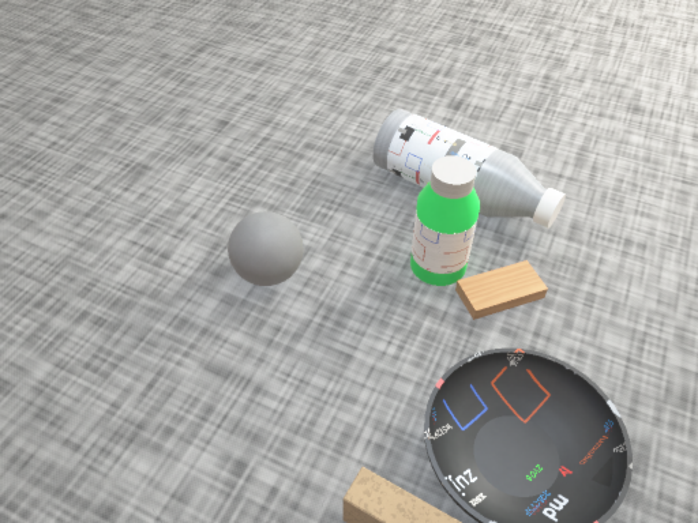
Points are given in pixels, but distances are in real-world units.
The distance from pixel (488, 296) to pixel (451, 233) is 6.0 centimetres.
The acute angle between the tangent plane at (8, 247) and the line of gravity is 90 degrees.
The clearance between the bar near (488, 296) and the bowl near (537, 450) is 4.9 centimetres.
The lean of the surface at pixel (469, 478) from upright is 63 degrees.
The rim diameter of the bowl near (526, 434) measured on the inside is 11.5 centimetres.
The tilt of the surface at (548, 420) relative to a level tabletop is 24 degrees.
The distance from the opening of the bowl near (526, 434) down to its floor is 2.9 centimetres.
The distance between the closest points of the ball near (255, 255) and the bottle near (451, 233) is 8.4 centimetres.
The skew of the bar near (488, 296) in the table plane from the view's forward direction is 70 degrees.
